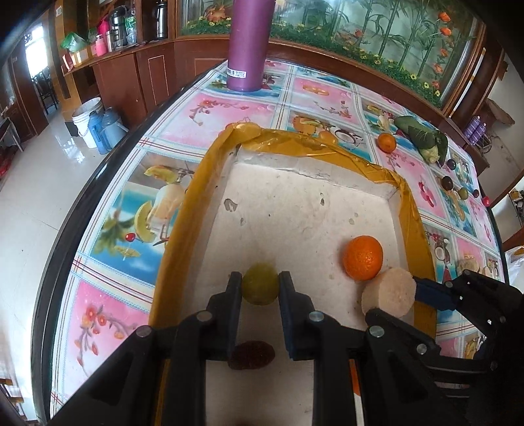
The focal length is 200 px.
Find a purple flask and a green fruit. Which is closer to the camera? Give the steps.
Purple flask: at (248, 76), depth ~ 25.7 cm
Green fruit: at (261, 278), depth ~ 11.0 cm
Compare the depths: 11.0 < 25.7
Answer: green fruit
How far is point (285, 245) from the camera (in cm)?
15.4
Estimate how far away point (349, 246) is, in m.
0.139
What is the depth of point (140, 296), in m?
0.122
